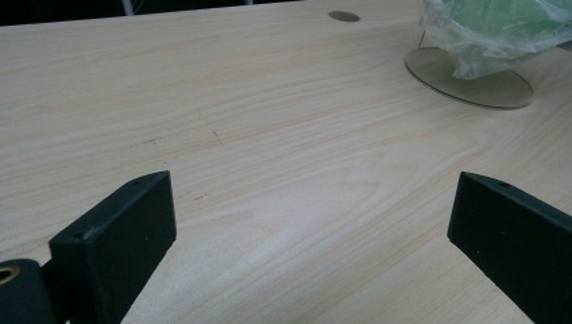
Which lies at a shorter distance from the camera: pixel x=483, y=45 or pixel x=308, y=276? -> pixel x=308, y=276
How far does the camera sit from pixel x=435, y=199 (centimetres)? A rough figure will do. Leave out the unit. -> 20
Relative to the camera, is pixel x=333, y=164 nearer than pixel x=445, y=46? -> yes
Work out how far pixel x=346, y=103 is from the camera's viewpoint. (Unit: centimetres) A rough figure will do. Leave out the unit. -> 27
